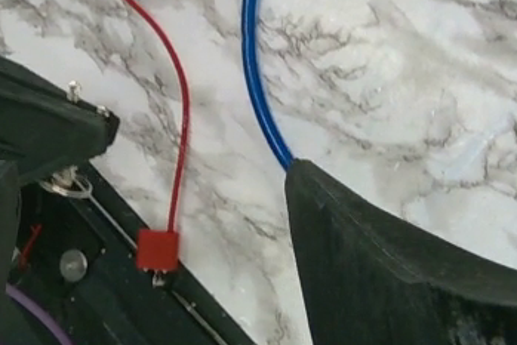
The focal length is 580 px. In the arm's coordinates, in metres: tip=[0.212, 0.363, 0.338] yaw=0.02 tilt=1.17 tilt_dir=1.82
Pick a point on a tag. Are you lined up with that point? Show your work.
Tag: pixel (156, 250)
Where the gripper would land if lowered vertically: (371, 213)
Offset right in the picture ≈ -0.170 m
Offset up in the picture ≈ -0.026 m
Picture right, in the arm's axes = (cos(yaw), sin(yaw)) = (cos(0.02), sin(0.02)) = (1.000, 0.020)
Picture up, in the arm's axes = (-sin(yaw), cos(yaw)) = (-0.020, 1.000)
Move = offset right × picture right + offset up × picture up = -0.170 × (1.000, 0.020) + (-0.026) × (-0.020, 1.000) = (-0.169, -0.029) m
Goal = tip + move = (0.212, 0.363) + (-0.169, -0.029) = (0.043, 0.334) m
Length of the move = √((-0.169)² + (-0.029)²) = 0.171 m
Lined up (within 0.02 m)? 0.171 ≥ 0.02, so no
